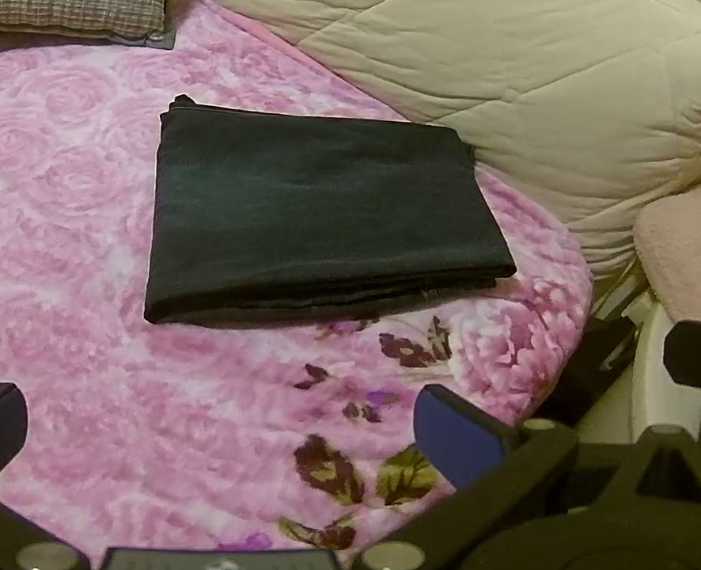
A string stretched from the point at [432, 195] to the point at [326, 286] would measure 6.1 inches.
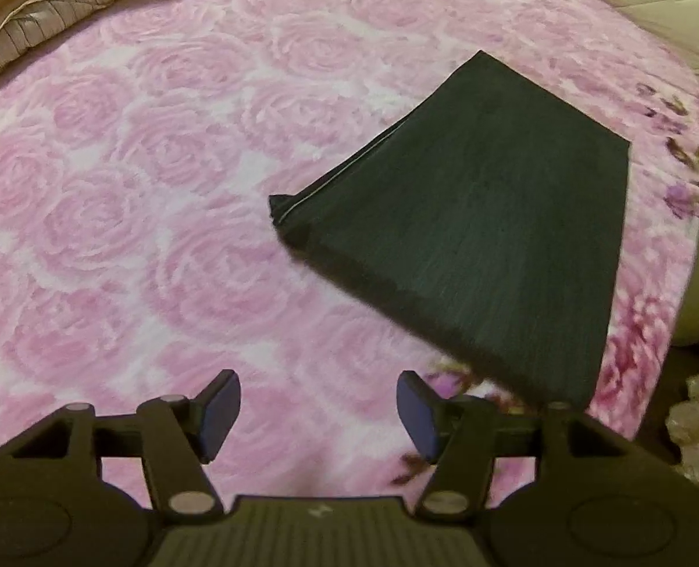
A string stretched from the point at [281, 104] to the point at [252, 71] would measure 2.6 inches.
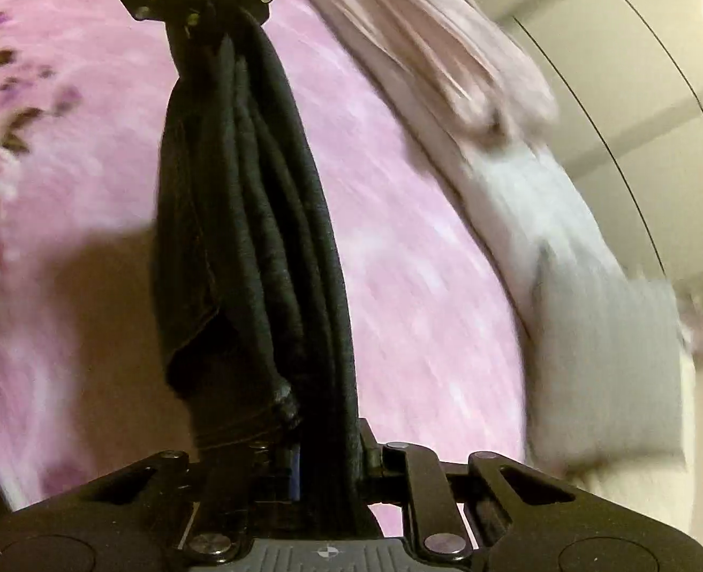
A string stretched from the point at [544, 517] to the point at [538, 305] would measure 28.5 inches.
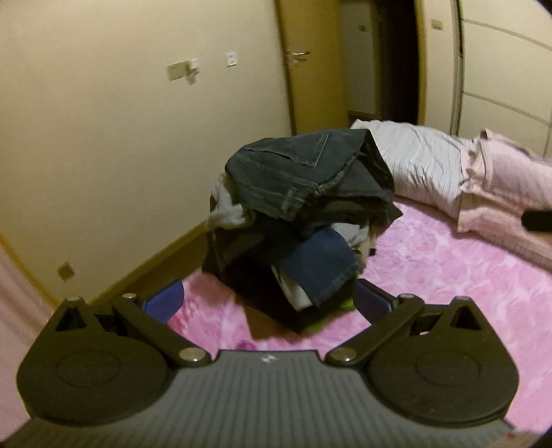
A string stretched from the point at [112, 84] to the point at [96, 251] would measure 34.8 inches.
